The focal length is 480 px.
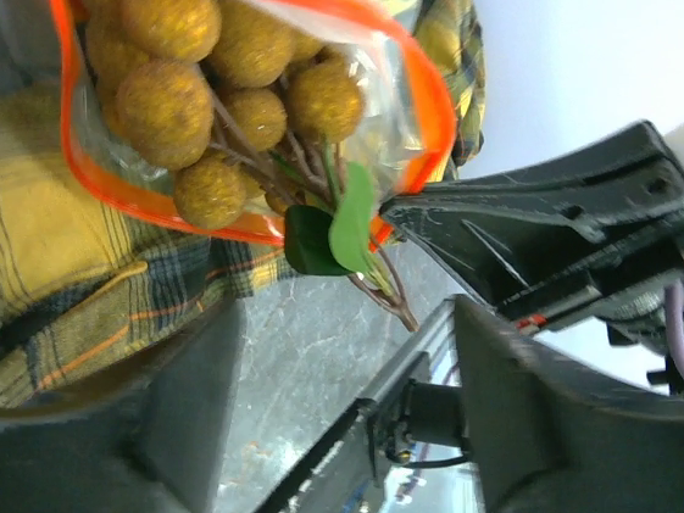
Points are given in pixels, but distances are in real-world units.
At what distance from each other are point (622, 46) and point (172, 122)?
0.72m

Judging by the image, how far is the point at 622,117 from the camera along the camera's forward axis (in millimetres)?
653

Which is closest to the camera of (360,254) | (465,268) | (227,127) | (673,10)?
(227,127)

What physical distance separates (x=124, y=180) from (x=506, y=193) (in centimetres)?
15.9

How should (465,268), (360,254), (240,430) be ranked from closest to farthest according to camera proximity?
1. (360,254)
2. (465,268)
3. (240,430)

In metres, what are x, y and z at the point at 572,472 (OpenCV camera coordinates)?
(0.033, 0.031, 0.068)

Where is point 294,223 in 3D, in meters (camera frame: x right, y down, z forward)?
(-0.015, -0.011, 0.154)

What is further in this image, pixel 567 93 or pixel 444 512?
pixel 444 512

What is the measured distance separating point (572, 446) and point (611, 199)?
6.23 inches

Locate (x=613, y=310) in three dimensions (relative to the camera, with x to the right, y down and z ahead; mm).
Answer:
(126, 25, 217)

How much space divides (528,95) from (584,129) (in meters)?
0.10

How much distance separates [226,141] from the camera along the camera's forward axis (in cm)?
13.9

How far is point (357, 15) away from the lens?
11.5 centimetres

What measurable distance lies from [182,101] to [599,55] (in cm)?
71.5

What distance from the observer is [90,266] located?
6.96 inches

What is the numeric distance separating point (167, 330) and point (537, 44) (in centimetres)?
68.9

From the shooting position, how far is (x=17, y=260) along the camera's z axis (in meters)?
0.15

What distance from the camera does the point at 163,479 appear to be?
0.09 metres

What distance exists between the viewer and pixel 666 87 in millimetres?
626

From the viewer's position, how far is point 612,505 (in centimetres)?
6.1

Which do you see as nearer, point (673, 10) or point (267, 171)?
point (267, 171)

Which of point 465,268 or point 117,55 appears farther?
point 465,268

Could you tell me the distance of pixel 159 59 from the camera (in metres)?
0.12
